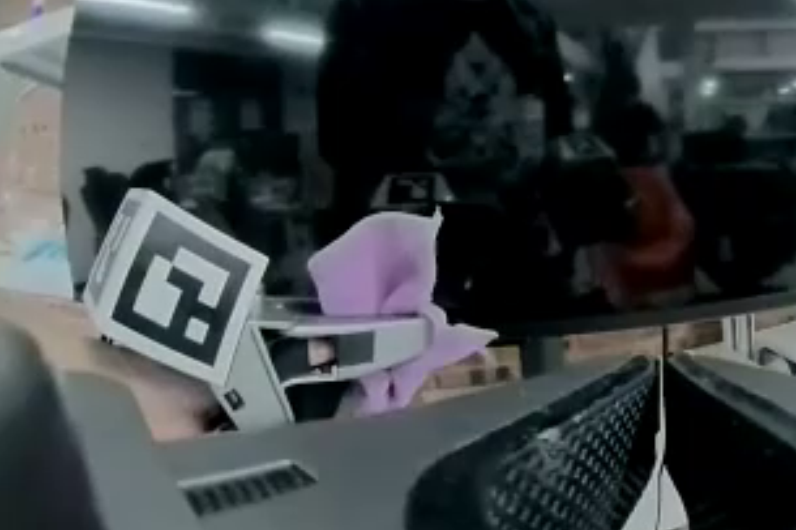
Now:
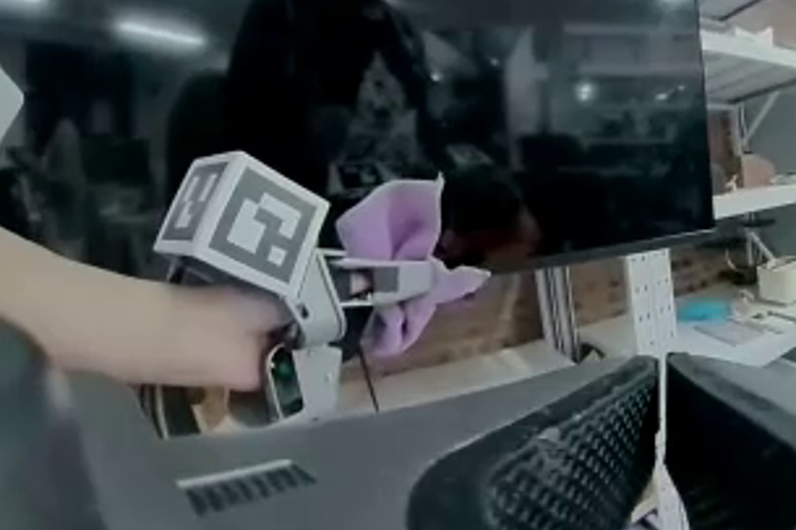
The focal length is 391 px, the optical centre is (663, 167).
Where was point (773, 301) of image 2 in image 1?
out of view
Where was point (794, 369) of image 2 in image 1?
out of view
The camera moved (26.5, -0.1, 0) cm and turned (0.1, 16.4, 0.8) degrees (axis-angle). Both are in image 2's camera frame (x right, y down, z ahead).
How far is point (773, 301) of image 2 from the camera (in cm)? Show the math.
Same point in image 1: out of view, so can't triangulate
Depth by eye ~ 138.7 cm
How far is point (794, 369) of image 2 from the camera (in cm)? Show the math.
Same point in image 1: out of view, so can't triangulate
Depth by eye ~ 112.6 cm
